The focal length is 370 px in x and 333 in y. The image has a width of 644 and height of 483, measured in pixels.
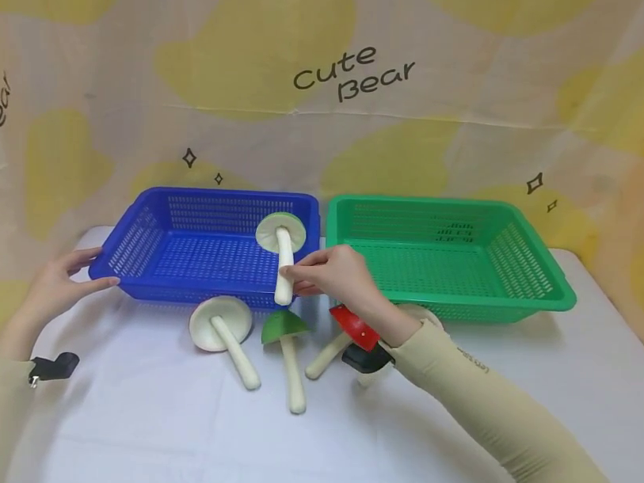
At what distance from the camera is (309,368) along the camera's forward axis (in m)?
0.546

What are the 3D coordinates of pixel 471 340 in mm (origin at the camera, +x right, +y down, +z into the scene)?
(252, 187, 675)

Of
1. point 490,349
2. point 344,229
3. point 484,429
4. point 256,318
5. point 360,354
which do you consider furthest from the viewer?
point 344,229

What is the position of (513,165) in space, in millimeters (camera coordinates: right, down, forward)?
(341, -152, 707)

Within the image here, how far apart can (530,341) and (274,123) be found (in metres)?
0.594

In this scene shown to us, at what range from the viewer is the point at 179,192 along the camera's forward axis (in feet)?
2.348

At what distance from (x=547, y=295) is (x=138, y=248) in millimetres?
677

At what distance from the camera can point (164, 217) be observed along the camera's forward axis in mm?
737

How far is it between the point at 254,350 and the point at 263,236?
0.656 ft

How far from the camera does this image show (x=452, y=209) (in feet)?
2.447

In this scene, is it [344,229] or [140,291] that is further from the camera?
[344,229]

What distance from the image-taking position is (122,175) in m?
0.687

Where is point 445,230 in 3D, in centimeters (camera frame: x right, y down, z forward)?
(24.5, -2.4, 77.7)

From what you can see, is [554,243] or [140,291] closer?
[140,291]

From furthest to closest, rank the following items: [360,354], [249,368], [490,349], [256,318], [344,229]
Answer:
1. [344,229]
2. [490,349]
3. [256,318]
4. [249,368]
5. [360,354]

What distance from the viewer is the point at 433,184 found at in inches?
28.79

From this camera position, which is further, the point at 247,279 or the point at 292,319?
the point at 247,279

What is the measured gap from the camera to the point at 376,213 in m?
0.748

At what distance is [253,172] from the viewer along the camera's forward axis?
2.315 feet

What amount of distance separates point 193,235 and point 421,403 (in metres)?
0.528

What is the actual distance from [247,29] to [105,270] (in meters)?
0.453

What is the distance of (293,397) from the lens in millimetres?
510

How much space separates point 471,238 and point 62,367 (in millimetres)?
735
